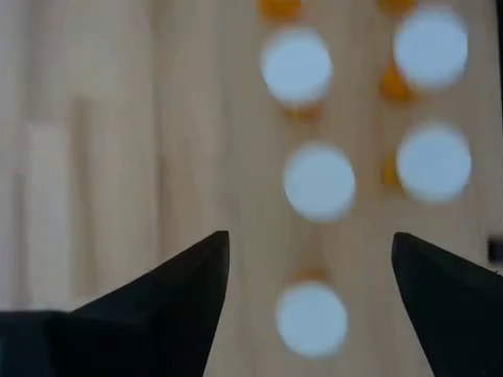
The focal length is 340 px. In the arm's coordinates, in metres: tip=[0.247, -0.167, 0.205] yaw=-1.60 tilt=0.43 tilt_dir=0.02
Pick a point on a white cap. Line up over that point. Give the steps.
White cap: at (320, 182)
Spot straight below the gripper: (303, 229)
Error right in the image ≈ 0.008 m
Error up in the image ≈ 0.032 m
Image right, in the arm's axes = (cos(yaw), sin(yaw)) = (cos(-1.60), sin(-1.60)) = (-0.029, -1.000)
Image up, in the arm's axes = (-sin(yaw), cos(yaw)) = (1.000, -0.029)
Move = error right × image right + error up × image up = 0.008 × (-0.029, -1.000) + 0.032 × (1.000, -0.029) = (0.032, -0.009) m
New position = tip + move = (0.247, -0.167) + (0.032, -0.009) = (0.279, -0.176) m
Distance to move = √(0.032² + (-0.009)²) = 0.033 m
Already lined up (within 0.02 m)? 0.033 ≥ 0.02, so no
